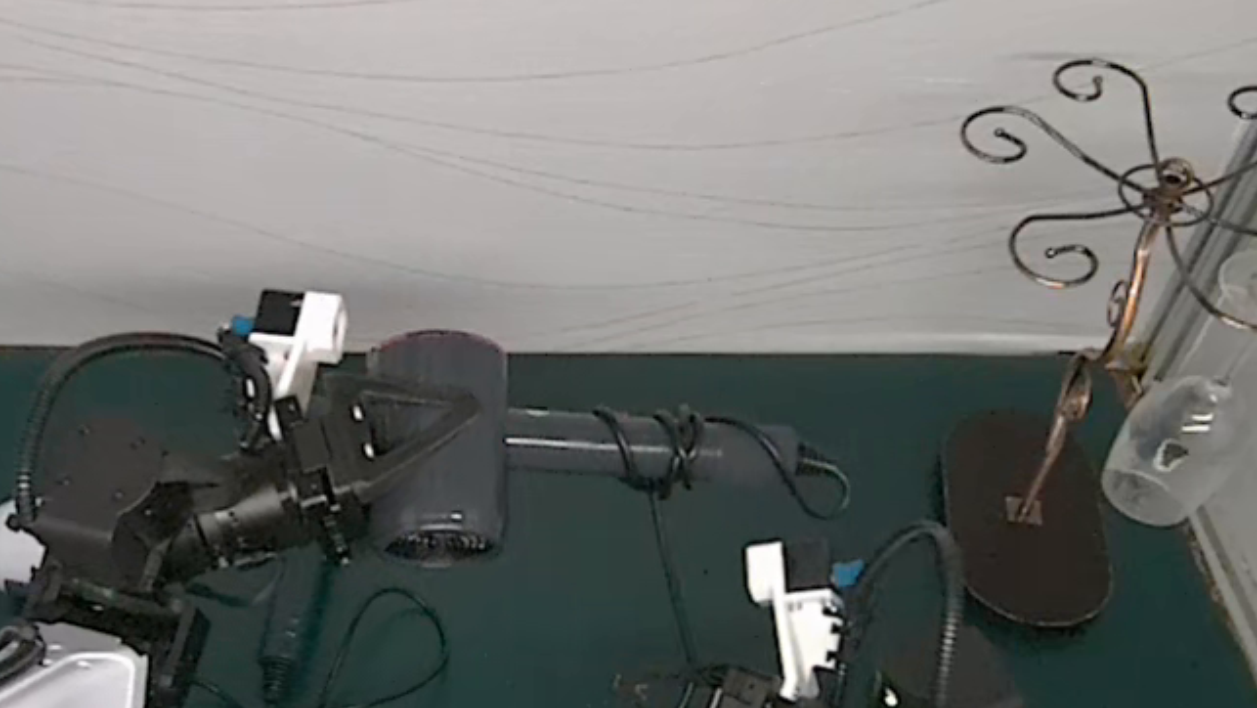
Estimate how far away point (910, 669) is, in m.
0.696
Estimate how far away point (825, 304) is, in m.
1.197
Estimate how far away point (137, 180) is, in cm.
115.2
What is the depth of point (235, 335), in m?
0.787
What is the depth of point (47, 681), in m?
0.628
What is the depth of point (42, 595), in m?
0.733
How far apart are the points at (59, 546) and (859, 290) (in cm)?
78.3
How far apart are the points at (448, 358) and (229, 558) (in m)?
0.157
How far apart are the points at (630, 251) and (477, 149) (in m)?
0.159
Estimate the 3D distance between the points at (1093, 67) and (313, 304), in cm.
56.4
